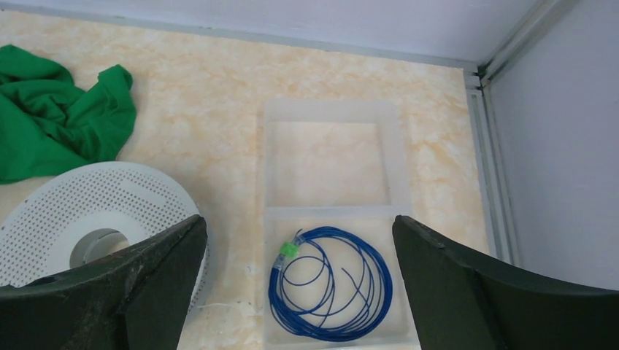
How far off are the gripper fingertips from the pale-grey perforated spool? Use cm. 26.1
Are my fingertips within 60 cm of the green cloth at 65,124? yes
